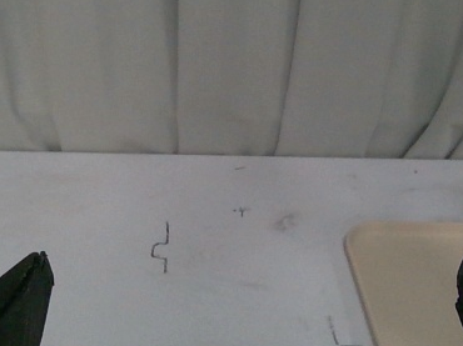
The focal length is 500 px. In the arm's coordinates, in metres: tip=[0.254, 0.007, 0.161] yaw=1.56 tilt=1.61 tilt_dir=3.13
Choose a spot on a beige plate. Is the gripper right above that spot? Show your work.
Beige plate: at (403, 264)
Where the gripper would land: below the image
Offset right in the image ≈ 0.187 m
Offset up in the image ≈ 0.275 m
Image right, in the arm's axes = (cos(yaw), sin(yaw)) = (cos(1.56), sin(1.56)) = (0.011, 1.000)
Image up, in the arm's axes = (-sin(yaw), cos(yaw)) = (-1.000, 0.011)
Move = offset right × image right + offset up × image up = 0.187 × (0.011, 1.000) + 0.275 × (-1.000, 0.011) = (-0.273, 0.190) m
Target = tip + move = (0.254, 0.007) + (-0.273, 0.190) = (-0.019, 0.197) m
Distance to move = √((-0.273)² + 0.190²) = 0.333 m
Lined up (within 0.02 m)? 0.333 ≥ 0.02, so no
